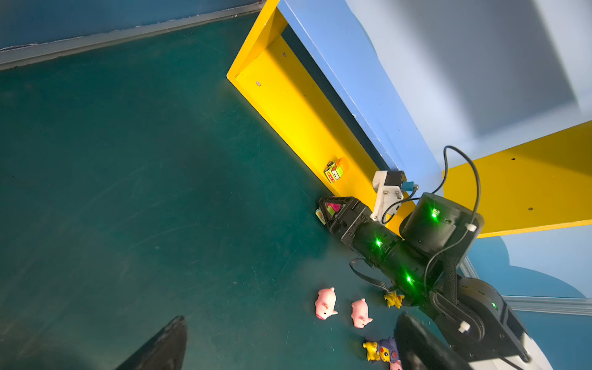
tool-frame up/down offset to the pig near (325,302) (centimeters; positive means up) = -20
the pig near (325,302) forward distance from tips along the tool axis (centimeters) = 17
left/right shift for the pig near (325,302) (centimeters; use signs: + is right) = 5
